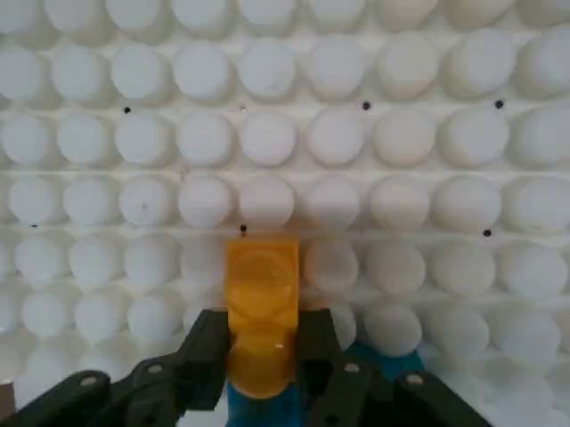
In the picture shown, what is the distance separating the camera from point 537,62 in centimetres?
14.6

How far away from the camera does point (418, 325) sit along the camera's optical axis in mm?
167

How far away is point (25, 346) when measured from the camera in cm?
19.6

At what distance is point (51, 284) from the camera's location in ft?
0.627

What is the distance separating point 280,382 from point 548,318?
13.1 centimetres

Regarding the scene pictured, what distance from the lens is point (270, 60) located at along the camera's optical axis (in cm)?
15.7

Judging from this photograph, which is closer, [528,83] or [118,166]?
[528,83]

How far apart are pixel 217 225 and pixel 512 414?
17.5cm

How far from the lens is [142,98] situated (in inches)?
6.59

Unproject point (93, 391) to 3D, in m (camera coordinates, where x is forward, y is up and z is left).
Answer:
(0.088, -0.045, 0.050)

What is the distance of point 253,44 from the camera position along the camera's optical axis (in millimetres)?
157

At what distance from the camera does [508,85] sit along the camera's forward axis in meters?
0.153

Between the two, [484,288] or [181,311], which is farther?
[181,311]

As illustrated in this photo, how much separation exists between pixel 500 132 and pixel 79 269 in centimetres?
21.7

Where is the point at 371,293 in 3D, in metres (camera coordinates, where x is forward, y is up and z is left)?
(0.173, -0.038, -0.042)

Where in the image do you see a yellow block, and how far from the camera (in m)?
[260,312], 0.127 m

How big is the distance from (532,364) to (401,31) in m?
0.172

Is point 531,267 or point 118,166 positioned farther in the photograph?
point 118,166
